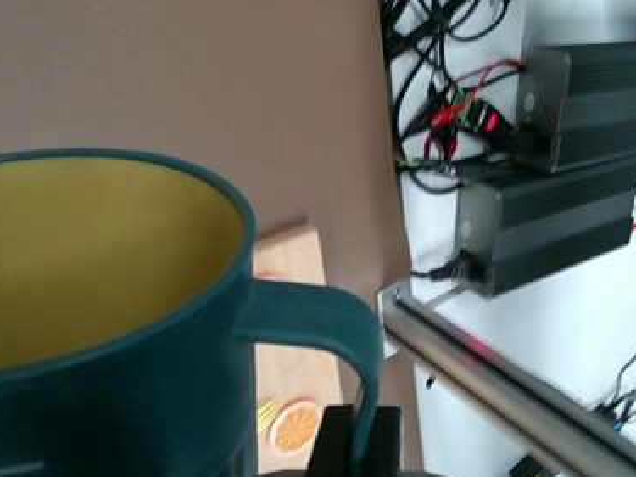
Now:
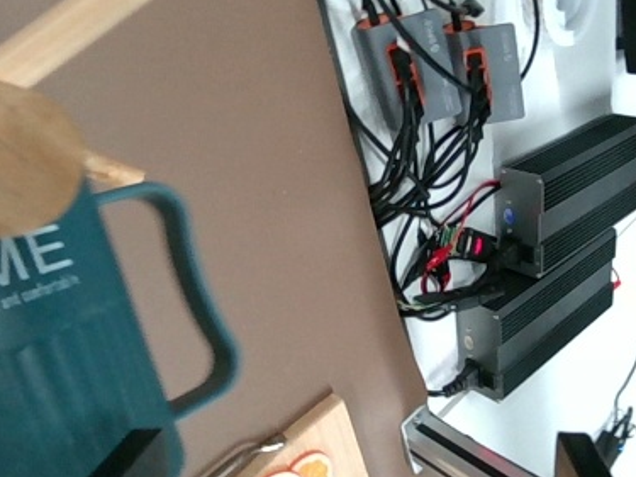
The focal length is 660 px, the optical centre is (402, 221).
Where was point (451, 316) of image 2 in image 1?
[453, 197]
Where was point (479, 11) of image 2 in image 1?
out of view
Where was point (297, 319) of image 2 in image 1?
[282, 123]
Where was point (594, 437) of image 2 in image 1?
[590, 406]
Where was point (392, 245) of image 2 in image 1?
[399, 86]
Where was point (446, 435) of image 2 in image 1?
[424, 313]
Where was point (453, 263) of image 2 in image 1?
[462, 136]
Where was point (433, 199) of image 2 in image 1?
[450, 52]
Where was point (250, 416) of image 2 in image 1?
hidden
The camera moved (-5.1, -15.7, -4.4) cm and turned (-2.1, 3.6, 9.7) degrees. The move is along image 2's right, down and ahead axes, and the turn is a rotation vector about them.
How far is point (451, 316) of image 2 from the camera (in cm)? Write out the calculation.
Same point in image 1: (453, 197)
Lens distortion: small
With the camera's turn undone = (453, 197) rotated by (2.1, -3.6, -9.7) degrees = (405, 168)
Parallax in y = 168 - 316 = -148 px
Pixels from centre = 168 - 221 = -53 px
Depth = (focal length · move down - pixels from centre · move ahead) / parallax = (660 · (-15.7) - (-53) · (-4.4)) / (-148) = (-10362 - 233.2) / (-148) = -10595.2 / (-148) = 71.6 cm
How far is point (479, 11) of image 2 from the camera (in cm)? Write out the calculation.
Same point in image 1: out of view, so can't triangulate
Estimated depth ≈ 59.8 cm
